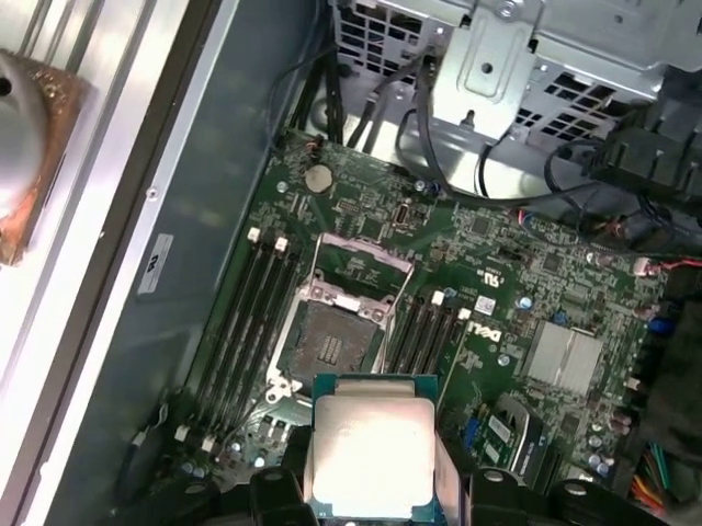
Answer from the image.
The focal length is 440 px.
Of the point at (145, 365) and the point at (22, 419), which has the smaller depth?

point at (145, 365)

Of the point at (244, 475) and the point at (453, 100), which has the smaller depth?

point at (453, 100)

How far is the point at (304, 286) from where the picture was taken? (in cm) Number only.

31.5

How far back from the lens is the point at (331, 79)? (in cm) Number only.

33.0

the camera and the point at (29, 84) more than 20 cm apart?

Yes.

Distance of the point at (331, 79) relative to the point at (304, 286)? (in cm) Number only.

15.9

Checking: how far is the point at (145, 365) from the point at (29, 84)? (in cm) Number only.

24.7

